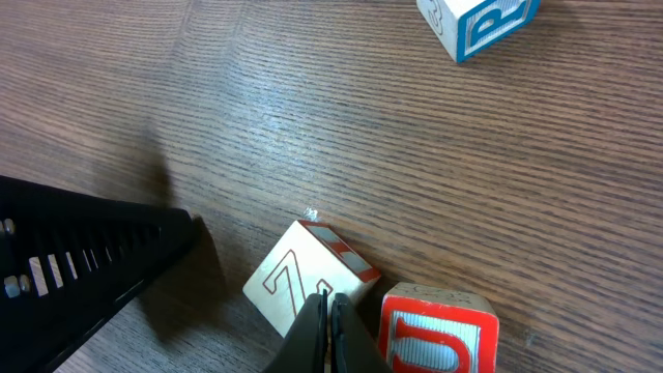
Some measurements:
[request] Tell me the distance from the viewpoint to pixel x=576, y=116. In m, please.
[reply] 0.110 metres or so.
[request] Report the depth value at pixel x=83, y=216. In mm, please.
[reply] Around 121 millimetres.
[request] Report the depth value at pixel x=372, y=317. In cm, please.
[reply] 12.2 centimetres, roughly.
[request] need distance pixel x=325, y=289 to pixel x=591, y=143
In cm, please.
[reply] ~9.7 centimetres
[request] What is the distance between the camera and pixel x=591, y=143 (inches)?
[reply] Its depth is about 4.2 inches.
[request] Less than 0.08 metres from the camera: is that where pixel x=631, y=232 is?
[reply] no
